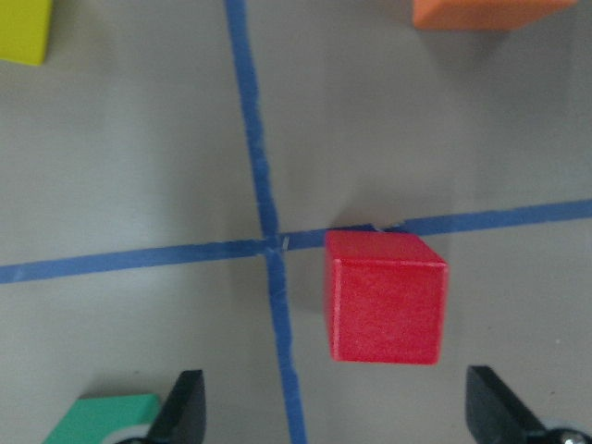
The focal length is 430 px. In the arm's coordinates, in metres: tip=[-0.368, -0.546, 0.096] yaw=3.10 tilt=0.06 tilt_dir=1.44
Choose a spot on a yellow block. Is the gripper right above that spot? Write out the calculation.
Yellow block: at (23, 18)
Spot straight below the gripper: (324, 321)
Gap right in the image ≈ -0.147 m
Gap up in the image ≈ 0.153 m
Image right, in the arm's axes = (cos(yaw), sin(yaw)) = (cos(3.10), sin(3.10)) = (-0.999, 0.042)
Image up, in the arm's axes = (-sin(yaw), cos(yaw)) = (-0.042, -0.999)
Move = gap right * image right + gap up * image up = -0.147 * (-0.999, 0.042) + 0.153 * (-0.042, -0.999) = (0.140, -0.159) m
Target = tip + move = (-0.368, -0.546) + (0.140, -0.159) = (-0.228, -0.705) m
Length of the move = sqrt(0.140^2 + (-0.159)^2) = 0.212 m
Lined up (within 0.02 m)? 0.212 >= 0.02, so no
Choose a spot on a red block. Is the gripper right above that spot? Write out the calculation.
Red block: at (385, 277)
Spot straight below the gripper: (324, 321)
Gap right in the image ≈ 0.028 m
Gap up in the image ≈ 0.025 m
Image right, in the arm's axes = (cos(yaw), sin(yaw)) = (cos(3.10), sin(3.10)) = (-0.999, 0.042)
Image up, in the arm's axes = (-sin(yaw), cos(yaw)) = (-0.042, -0.999)
Move = gap right * image right + gap up * image up = 0.028 * (-0.999, 0.042) + 0.025 * (-0.042, -0.999) = (-0.029, -0.024) m
Target = tip + move = (-0.368, -0.546) + (-0.029, -0.024) = (-0.397, -0.570) m
Length of the move = sqrt((-0.029)^2 + (-0.024)^2) = 0.038 m
Lined up (within 0.02 m)? 0.038 >= 0.02, so no
